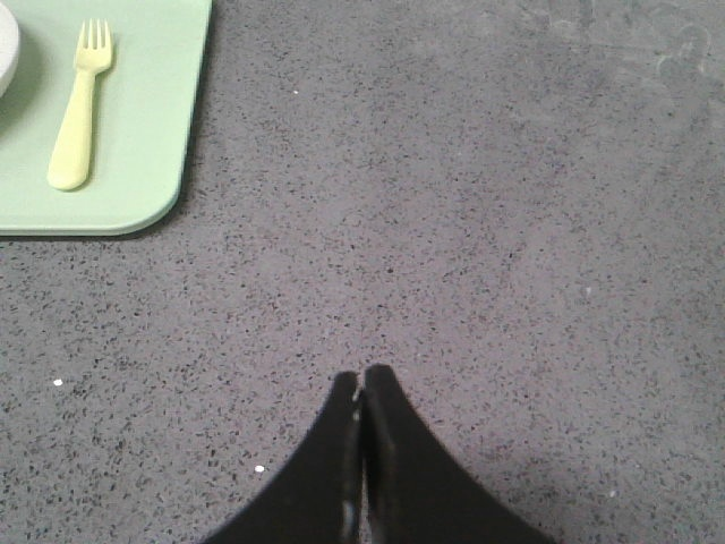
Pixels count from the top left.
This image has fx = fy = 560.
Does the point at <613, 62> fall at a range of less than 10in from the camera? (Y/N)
N.
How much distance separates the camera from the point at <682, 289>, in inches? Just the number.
12.8
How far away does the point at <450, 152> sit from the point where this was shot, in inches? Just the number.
14.9
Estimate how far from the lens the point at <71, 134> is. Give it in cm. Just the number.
35.8
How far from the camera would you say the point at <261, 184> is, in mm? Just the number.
350
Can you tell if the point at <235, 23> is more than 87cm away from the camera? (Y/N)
N.
